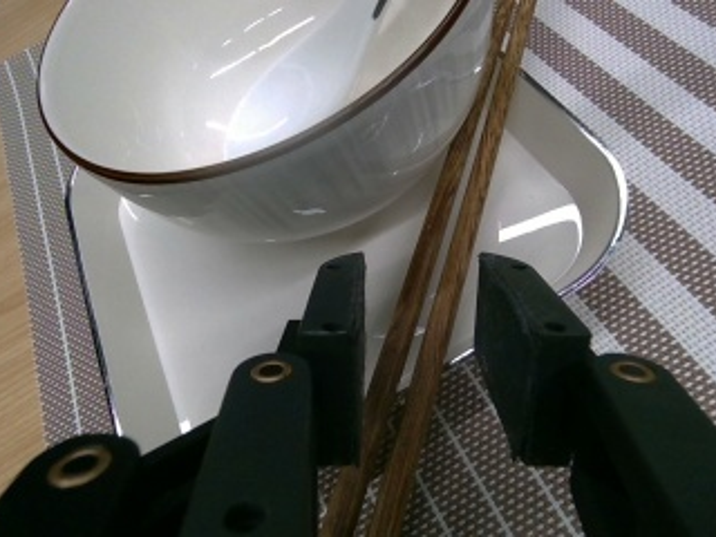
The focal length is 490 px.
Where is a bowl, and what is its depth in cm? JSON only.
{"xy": [260, 115], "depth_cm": 15.8}
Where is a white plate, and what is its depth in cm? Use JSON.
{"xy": [198, 296], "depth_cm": 16.3}
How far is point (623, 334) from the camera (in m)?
0.125
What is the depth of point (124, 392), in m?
0.140
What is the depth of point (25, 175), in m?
0.221
